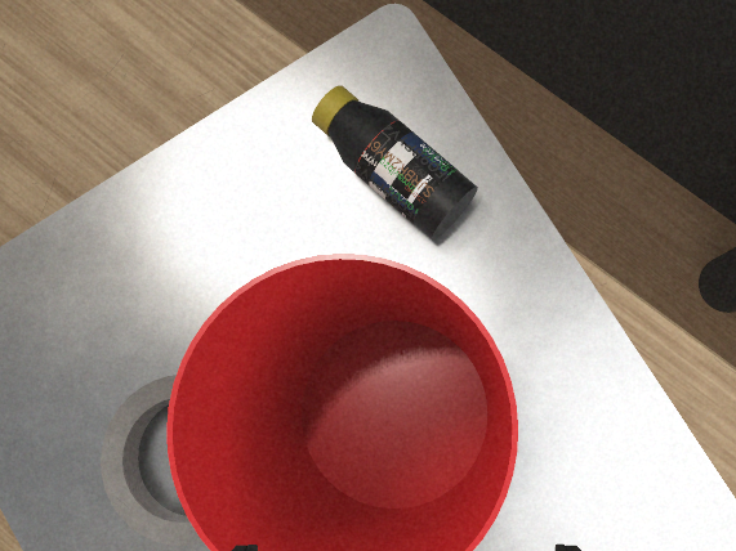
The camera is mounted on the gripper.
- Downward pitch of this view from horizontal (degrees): 79
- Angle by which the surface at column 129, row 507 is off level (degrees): 1
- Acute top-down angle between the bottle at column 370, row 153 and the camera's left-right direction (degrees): 42
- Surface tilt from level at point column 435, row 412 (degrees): 0
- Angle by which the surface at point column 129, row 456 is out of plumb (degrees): 1
